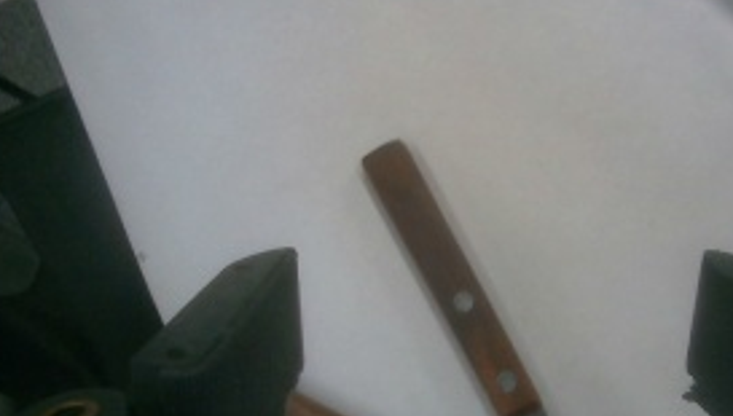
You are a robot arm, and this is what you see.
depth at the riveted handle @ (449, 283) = 7.1 inches
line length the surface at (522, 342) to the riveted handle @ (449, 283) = 1.2 inches
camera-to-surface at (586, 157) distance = 7.6 inches
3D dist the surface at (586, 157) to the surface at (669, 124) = 1.2 inches
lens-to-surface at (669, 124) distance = 7.5 inches
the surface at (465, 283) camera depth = 7.0 inches
